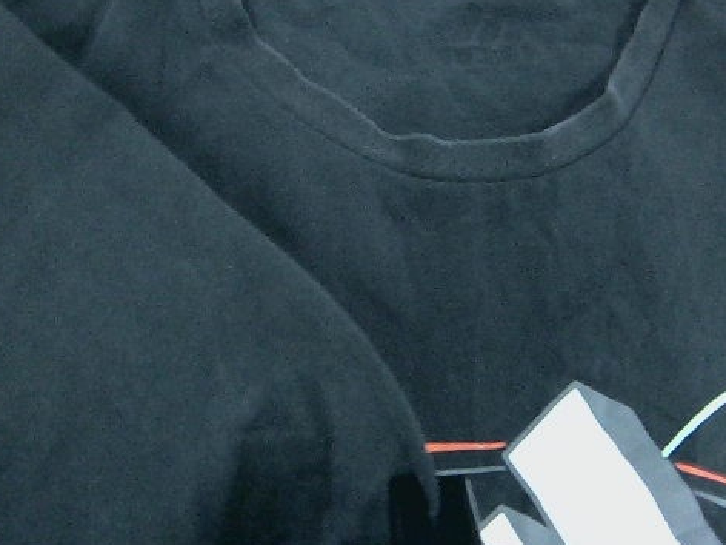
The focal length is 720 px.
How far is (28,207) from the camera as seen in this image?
20.0 cm

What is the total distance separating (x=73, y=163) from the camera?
8.09 inches

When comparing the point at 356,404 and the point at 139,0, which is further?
the point at 139,0

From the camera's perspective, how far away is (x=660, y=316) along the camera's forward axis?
259 mm

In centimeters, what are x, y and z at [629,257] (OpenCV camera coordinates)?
(9.9, -0.5, 26.3)

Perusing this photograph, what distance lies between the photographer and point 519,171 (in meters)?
0.263

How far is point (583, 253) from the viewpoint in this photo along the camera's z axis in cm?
26.1

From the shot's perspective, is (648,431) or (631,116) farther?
(631,116)

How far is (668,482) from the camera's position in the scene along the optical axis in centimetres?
23.8

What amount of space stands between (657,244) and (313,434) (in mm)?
156

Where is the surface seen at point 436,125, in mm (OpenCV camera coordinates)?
(27, -54, 263)

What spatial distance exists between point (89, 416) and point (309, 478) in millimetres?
60

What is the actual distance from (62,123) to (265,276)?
0.075m

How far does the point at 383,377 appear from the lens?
18.5cm

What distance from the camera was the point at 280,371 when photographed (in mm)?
192

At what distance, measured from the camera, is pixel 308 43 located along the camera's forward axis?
10.26 inches

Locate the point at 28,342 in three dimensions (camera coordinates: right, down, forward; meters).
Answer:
(-0.089, 0.019, 0.192)

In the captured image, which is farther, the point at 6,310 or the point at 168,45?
the point at 168,45

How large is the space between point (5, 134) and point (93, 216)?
3.4 centimetres

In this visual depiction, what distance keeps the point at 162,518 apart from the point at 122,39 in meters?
0.155

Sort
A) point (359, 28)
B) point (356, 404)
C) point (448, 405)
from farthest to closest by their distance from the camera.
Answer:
point (359, 28) → point (448, 405) → point (356, 404)

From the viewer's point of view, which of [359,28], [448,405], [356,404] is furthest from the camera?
[359,28]

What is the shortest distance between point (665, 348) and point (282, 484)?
0.148 m
